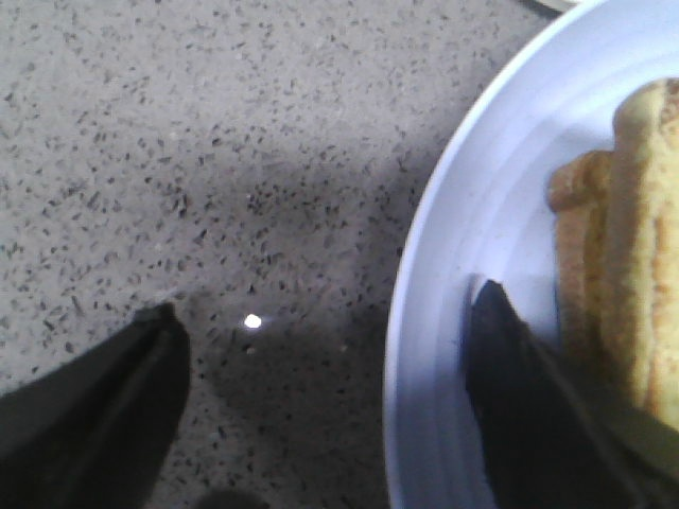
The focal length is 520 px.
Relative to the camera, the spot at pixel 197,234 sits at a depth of 0.140 m.
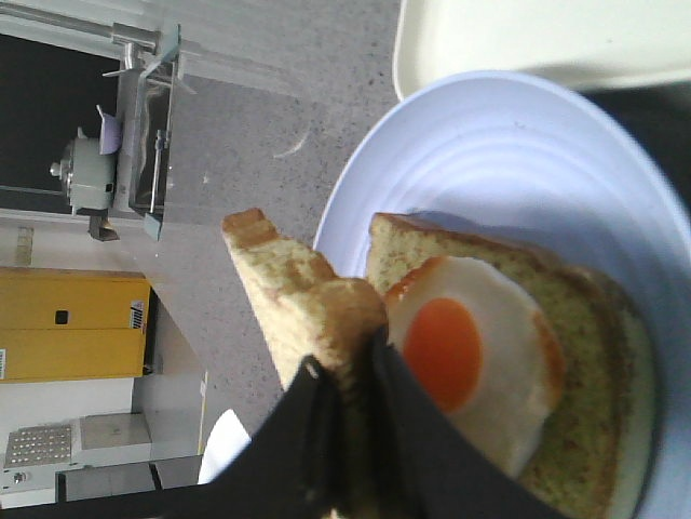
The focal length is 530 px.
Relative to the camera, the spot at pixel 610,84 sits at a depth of 0.165 m.
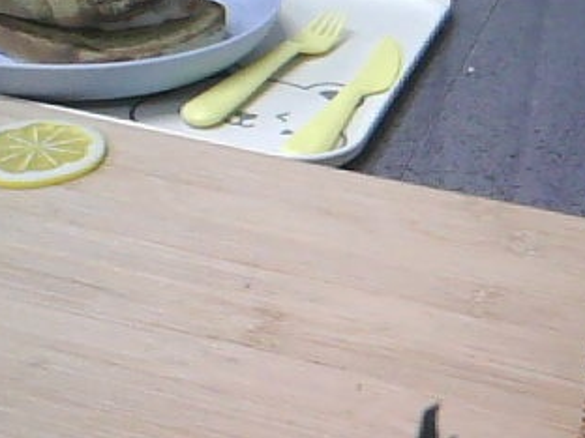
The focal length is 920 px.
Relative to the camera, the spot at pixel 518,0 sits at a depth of 0.669 m.
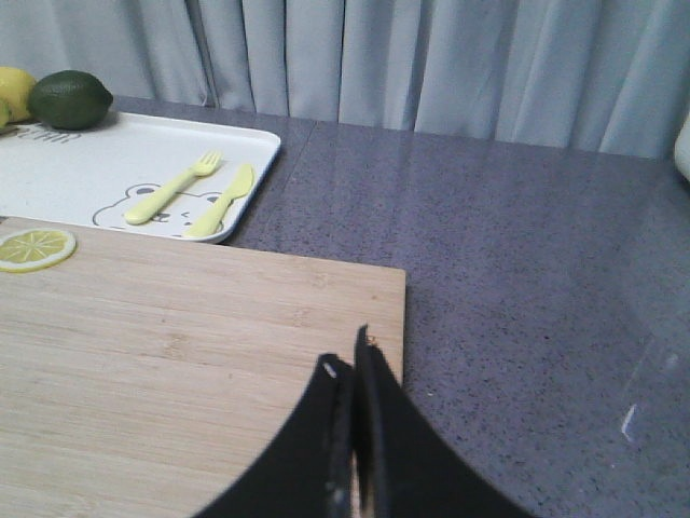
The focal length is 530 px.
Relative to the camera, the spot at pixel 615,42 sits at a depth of 0.661 m.
